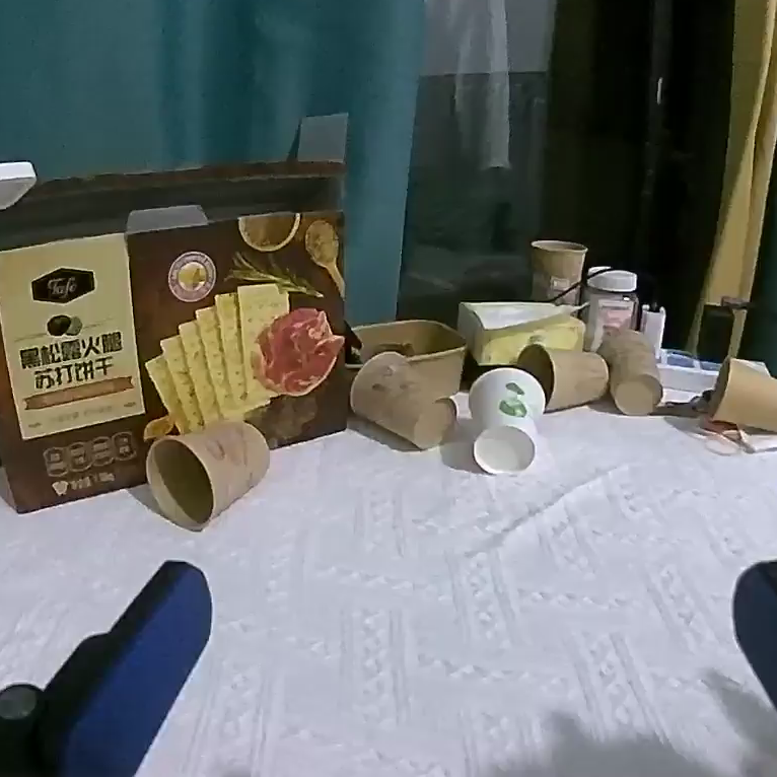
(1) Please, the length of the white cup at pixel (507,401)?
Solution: 9.8 cm
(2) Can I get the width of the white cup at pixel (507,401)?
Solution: 5.6 cm
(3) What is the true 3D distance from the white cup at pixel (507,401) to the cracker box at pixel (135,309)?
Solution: 32.5 cm
